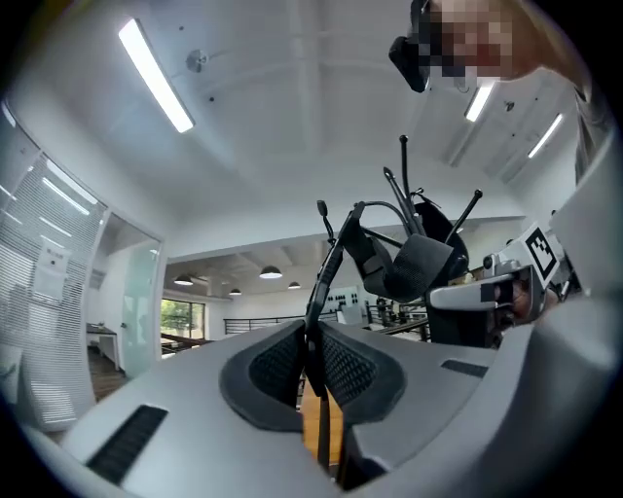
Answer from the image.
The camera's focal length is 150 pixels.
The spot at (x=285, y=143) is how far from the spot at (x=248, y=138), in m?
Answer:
Approx. 0.550 metres
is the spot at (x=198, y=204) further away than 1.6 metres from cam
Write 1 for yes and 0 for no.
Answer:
1
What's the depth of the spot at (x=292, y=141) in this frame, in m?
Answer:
Approx. 1.903 metres
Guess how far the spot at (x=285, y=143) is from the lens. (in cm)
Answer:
Approx. 191.5 centimetres
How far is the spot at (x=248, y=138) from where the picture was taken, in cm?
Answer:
Approx. 175.1 centimetres
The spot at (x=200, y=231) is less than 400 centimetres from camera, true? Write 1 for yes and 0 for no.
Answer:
1
